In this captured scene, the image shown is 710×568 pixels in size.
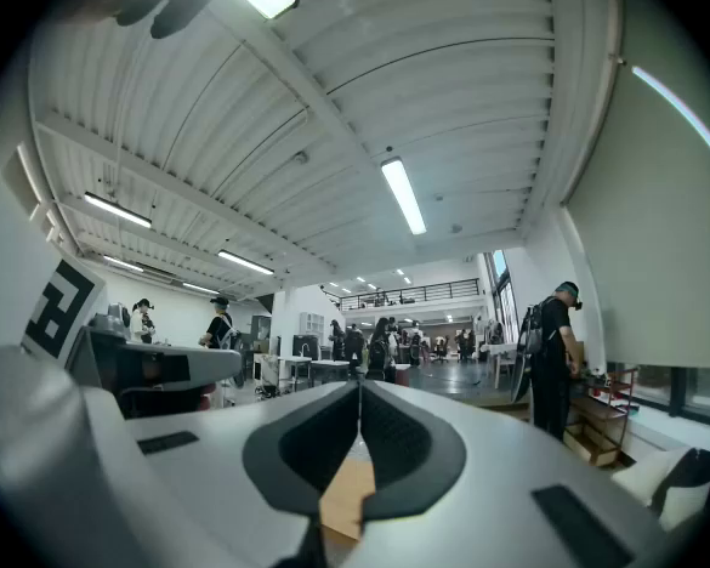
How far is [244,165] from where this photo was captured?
5.235 ft

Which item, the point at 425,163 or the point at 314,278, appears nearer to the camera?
the point at 425,163

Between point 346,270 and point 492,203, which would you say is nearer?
point 492,203

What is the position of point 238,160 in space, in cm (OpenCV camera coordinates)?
(-120.0, -128.1, 152.5)

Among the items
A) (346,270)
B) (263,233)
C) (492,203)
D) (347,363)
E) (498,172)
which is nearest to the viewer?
(498,172)

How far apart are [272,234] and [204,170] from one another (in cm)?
140.4

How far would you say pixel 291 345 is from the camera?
14.749 feet

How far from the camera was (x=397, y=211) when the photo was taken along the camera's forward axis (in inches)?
94.19

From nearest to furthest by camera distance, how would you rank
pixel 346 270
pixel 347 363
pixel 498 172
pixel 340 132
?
pixel 340 132
pixel 498 172
pixel 347 363
pixel 346 270

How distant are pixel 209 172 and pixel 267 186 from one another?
0.702 meters

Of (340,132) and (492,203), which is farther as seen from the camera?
(492,203)

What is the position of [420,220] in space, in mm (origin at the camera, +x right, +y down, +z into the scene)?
(760, -748, 2017)

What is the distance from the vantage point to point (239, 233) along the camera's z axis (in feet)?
9.132

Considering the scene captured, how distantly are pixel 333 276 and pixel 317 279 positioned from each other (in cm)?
45.0

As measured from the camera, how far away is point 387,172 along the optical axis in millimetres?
1430

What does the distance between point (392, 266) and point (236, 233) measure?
114.34 inches

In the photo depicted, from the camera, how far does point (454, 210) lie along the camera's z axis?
2288 mm

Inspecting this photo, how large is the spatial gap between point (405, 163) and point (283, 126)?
1207 millimetres

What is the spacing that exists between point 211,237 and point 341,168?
8.742 ft

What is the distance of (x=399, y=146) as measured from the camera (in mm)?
1481

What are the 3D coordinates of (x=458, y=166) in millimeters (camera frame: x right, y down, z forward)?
(1083, -1256, 1617)

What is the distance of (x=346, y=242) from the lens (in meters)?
3.161

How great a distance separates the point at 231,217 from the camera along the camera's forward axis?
222.6 cm
